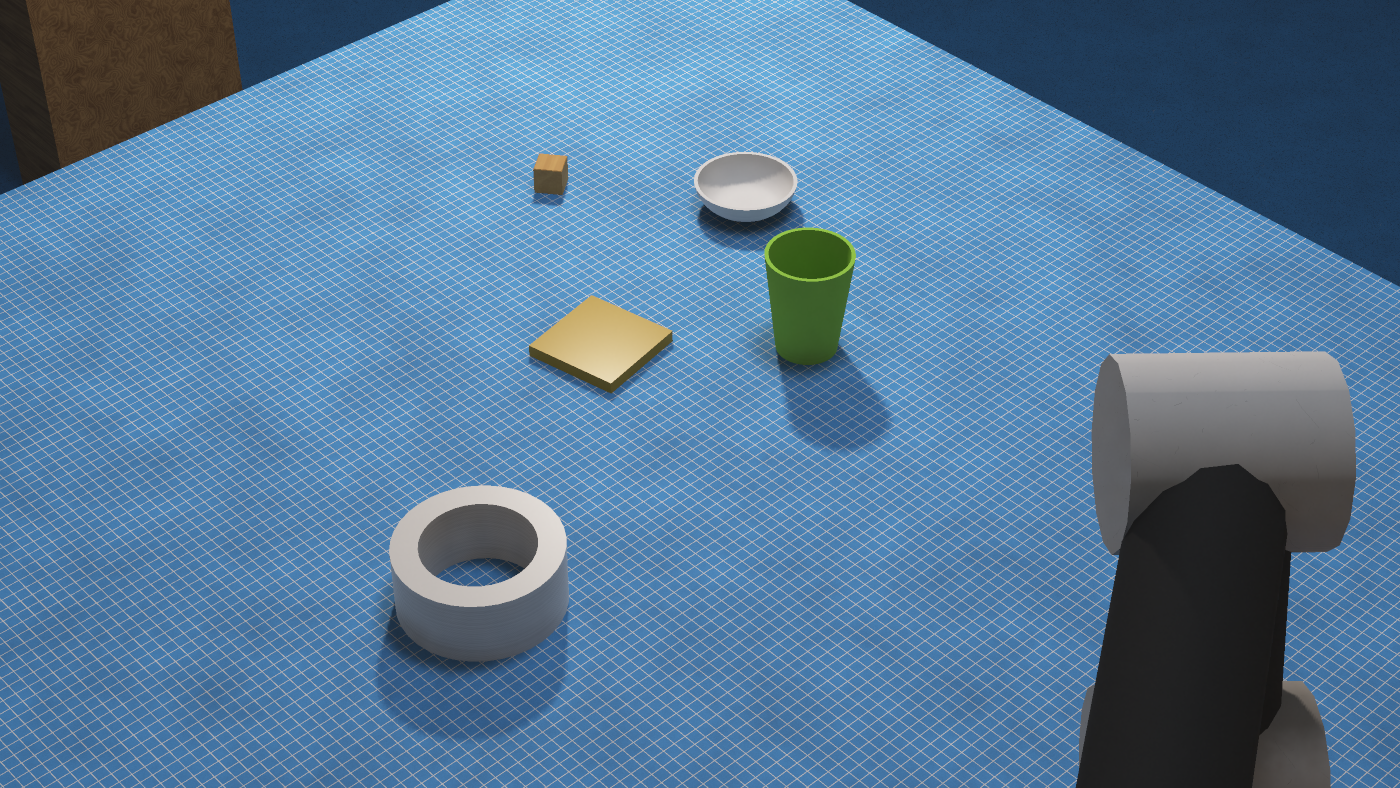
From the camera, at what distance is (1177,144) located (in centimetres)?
305.7

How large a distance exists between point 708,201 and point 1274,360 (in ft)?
2.42

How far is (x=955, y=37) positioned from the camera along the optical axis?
326.8cm

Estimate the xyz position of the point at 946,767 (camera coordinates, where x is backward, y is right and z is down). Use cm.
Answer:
(-137.2, 14.7, 22.3)

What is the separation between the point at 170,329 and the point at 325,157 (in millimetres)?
244

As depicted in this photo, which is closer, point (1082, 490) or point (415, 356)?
point (1082, 490)

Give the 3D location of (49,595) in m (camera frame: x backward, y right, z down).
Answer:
(-1.483, -0.420, 0.130)

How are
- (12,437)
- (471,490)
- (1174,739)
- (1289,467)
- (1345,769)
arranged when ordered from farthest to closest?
(12,437) > (471,490) > (1345,769) > (1289,467) > (1174,739)

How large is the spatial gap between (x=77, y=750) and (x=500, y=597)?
0.27m

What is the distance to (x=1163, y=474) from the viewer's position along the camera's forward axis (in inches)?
42.53

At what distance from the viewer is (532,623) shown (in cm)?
143.5

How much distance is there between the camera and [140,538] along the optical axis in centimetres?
152.5

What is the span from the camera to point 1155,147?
305.1cm

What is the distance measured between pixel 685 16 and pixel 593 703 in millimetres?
830

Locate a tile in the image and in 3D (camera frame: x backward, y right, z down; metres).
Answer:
(601,343), at (-1.671, -0.072, -0.037)

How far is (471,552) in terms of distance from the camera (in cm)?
150.6

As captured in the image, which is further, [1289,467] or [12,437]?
[12,437]

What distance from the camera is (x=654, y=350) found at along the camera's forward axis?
1671 mm
